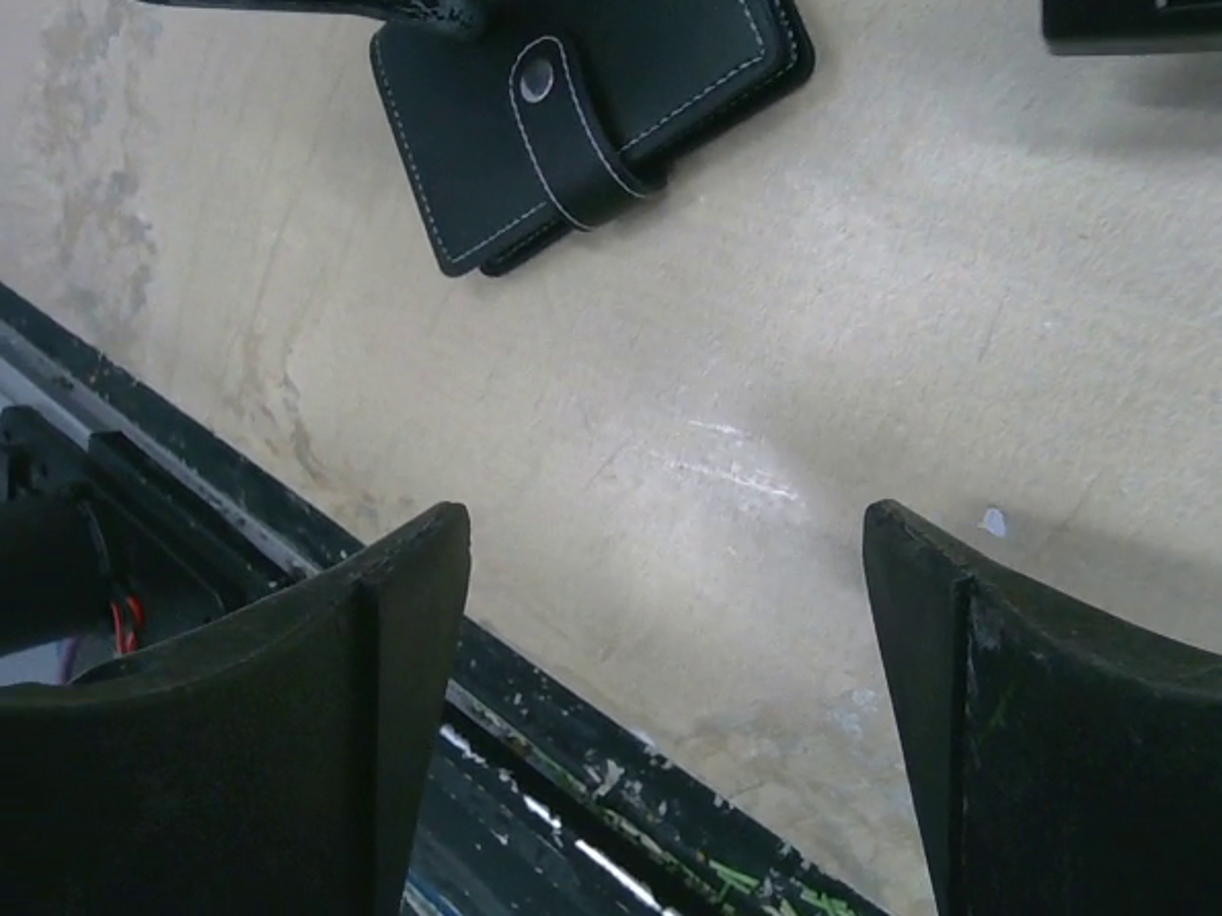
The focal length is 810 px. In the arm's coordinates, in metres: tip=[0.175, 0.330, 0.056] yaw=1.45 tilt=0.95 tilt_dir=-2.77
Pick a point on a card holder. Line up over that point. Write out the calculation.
Card holder: at (631, 44)
Going straight down, the gripper lands at: (772, 486)
Gap right in the image ~ -0.022 m
Gap up in the image ~ 0.095 m
Image right, in the arm's axes = (cos(yaw), sin(yaw)) = (cos(1.45), sin(1.45)) = (0.121, 0.993)
Image up, in the arm's axes = (-sin(yaw), cos(yaw)) = (-0.993, 0.121)
Move = gap right * image right + gap up * image up = -0.022 * (0.121, 0.993) + 0.095 * (-0.993, 0.121) = (-0.097, -0.010) m
New position = tip + move = (0.175, 0.330) + (-0.097, -0.010) = (0.078, 0.320) m
Length of the move = sqrt((-0.097)**2 + (-0.010)**2) = 0.098 m
Lined up to begin with (within 0.02 m)? 0.098 >= 0.02, so no
